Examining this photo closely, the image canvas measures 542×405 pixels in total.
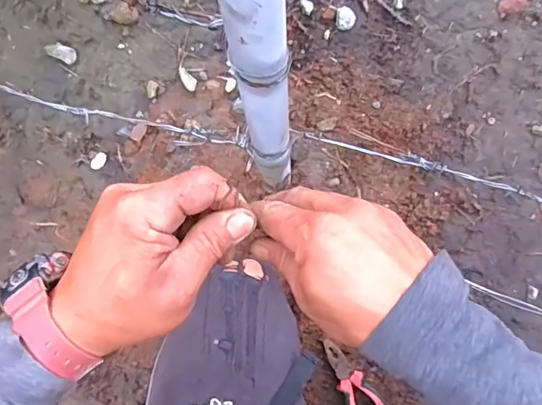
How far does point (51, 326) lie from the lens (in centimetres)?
26.2

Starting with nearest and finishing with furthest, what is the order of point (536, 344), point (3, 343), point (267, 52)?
point (3, 343) < point (267, 52) < point (536, 344)

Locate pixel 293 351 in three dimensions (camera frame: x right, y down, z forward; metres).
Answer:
(0.029, 0.191, 0.611)

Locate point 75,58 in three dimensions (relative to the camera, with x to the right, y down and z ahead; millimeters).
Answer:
(-316, -232, 804)

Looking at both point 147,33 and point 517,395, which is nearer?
point 517,395

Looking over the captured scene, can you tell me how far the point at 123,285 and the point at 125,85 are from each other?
2.061ft

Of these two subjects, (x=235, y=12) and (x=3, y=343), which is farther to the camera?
(x=235, y=12)

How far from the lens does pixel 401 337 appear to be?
250mm

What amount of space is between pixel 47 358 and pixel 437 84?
731 mm

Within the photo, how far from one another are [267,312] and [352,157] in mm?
320

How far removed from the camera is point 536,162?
0.801 metres

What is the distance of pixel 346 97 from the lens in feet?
2.677

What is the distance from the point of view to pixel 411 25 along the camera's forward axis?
0.810 meters

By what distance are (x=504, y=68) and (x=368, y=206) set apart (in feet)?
2.192

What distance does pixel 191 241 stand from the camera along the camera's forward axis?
273 millimetres

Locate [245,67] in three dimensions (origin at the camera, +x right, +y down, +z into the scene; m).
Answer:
(-0.021, -0.111, 0.405)

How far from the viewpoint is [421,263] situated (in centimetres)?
27.4

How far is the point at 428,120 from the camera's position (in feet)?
2.643

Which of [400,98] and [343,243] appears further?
[400,98]

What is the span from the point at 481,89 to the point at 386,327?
678 millimetres

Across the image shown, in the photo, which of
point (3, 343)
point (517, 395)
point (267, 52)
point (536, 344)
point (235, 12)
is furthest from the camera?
point (536, 344)

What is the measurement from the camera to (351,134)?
0.815 metres

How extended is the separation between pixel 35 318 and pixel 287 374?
382mm
